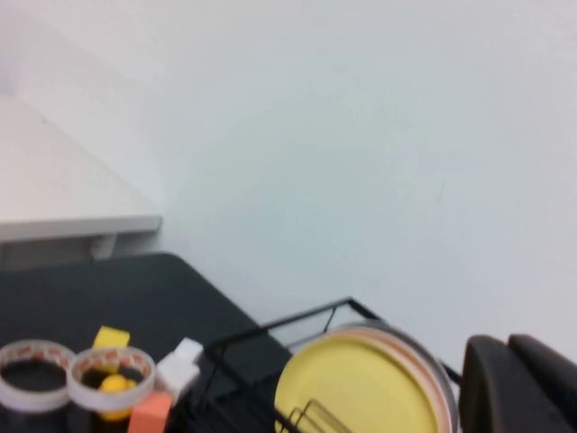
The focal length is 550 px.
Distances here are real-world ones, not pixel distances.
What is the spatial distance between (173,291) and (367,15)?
1.525ft

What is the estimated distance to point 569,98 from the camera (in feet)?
1.991

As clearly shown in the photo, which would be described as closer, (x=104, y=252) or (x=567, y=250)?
(x=567, y=250)

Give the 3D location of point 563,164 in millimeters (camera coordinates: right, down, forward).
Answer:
(311, -72, 622)

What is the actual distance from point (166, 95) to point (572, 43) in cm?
63.4

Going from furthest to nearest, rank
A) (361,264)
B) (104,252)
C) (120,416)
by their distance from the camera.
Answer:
(104,252) > (361,264) > (120,416)

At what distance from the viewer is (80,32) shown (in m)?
1.068

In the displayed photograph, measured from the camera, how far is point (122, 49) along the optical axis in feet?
3.307

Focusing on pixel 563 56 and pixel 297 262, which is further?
pixel 297 262

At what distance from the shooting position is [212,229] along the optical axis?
0.938 metres

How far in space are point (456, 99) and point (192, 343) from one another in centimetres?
44.1

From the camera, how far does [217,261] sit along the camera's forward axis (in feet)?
3.087

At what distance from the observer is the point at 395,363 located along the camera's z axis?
1.937 feet

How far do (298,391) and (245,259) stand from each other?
321mm

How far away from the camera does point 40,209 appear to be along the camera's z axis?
0.903m

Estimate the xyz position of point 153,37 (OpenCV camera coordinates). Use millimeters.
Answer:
(-230, -331, 954)

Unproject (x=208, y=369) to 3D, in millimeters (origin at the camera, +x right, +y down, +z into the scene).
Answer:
(-95, 172, 668)

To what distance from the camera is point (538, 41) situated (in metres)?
0.616

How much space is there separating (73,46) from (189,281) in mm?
582

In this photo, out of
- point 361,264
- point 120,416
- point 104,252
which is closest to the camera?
point 120,416

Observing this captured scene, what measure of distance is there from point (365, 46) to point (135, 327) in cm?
47.4

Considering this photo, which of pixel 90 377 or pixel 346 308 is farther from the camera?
pixel 346 308

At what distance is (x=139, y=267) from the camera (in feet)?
2.670
